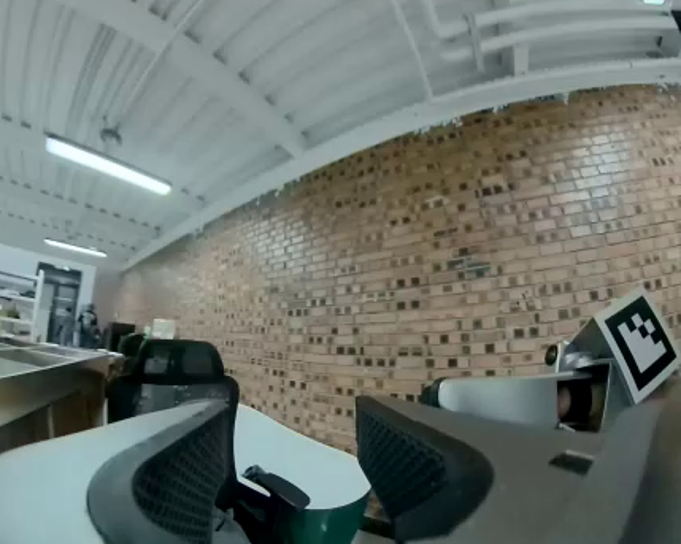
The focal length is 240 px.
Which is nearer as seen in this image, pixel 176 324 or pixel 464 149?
pixel 464 149

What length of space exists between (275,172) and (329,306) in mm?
1394

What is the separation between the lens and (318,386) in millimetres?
1393

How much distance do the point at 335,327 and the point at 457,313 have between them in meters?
0.689

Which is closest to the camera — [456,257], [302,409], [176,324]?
[456,257]

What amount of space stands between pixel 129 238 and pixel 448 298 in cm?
517.5

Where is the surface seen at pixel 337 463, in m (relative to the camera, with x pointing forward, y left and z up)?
(1.092, -0.023, -1.042)

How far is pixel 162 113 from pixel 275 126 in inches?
38.84

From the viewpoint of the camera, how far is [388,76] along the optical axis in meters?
1.478

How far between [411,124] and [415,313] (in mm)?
1247

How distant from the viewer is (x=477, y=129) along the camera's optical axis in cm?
129.2

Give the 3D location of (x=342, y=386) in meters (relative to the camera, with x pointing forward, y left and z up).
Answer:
(1.329, -0.025, -0.671)

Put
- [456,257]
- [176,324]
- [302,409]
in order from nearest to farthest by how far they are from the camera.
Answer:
[456,257] → [302,409] → [176,324]

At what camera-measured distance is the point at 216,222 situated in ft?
7.803

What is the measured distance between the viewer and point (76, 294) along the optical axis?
3.076m

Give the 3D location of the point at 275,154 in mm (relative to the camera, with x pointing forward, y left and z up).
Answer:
(2191, 616, 1187)

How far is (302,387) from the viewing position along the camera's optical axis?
1.438 m

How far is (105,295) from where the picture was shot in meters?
3.625

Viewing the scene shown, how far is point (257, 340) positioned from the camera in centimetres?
171.3

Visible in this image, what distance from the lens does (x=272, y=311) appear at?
170.8 cm

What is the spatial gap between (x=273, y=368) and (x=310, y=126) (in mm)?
2018

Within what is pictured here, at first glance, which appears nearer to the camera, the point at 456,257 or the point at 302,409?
the point at 456,257
